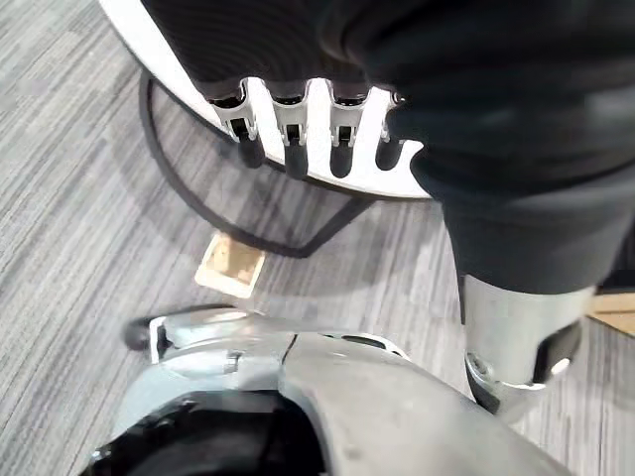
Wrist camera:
If you measured from the camera, would the spot at (312, 72) or the spot at (528, 58) be closer?
the spot at (528, 58)
Which sits in front relative to the camera, the spot at (315, 372) or the spot at (403, 326)?
the spot at (315, 372)
Work out which of the spot at (166, 129) and the spot at (218, 417) is closer to the camera.
the spot at (218, 417)
What's the depth to the spot at (332, 91)?
about 12.9 cm
Report the point-to-point distance between the spot at (312, 72) and the spot at (332, 91).
about 4.5 cm
Give an estimate of the distance between the spot at (528, 58) and the spot at (403, 326).
about 69.2 cm
